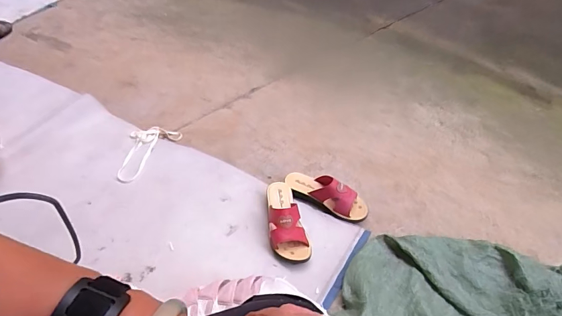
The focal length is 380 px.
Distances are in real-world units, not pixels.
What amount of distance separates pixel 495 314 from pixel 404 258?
0.670 ft

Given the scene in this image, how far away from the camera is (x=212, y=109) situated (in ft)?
4.272

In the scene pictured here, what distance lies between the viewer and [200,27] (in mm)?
1832

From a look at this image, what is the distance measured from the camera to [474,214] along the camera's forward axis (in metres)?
0.995

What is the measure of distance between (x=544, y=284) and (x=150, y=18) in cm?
184.1

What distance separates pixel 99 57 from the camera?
59.34 inches

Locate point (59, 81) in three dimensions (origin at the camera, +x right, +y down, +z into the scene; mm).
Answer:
(-813, -282, 1383)

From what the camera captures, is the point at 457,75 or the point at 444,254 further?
the point at 457,75

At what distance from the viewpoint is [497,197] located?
41.13 inches

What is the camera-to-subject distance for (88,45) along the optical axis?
5.355 feet

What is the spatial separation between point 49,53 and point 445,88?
1569mm

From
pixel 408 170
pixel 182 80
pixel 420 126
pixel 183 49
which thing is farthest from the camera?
pixel 183 49

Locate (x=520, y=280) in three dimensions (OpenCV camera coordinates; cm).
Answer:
(50.9, 26.1, 80.1)

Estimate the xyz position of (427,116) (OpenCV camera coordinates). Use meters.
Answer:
(0.510, -0.146, 1.313)

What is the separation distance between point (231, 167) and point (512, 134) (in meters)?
0.931

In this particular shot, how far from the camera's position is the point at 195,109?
4.180ft

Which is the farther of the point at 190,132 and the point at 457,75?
the point at 457,75

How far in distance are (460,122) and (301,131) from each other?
0.557 meters

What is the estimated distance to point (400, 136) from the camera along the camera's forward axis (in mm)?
1226

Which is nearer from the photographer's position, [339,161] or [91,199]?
[91,199]

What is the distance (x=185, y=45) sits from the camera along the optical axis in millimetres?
1647

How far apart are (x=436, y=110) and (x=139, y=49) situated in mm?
1212

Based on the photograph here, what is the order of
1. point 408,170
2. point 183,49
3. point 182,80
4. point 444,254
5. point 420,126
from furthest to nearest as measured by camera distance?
point 183,49 → point 182,80 → point 420,126 → point 408,170 → point 444,254
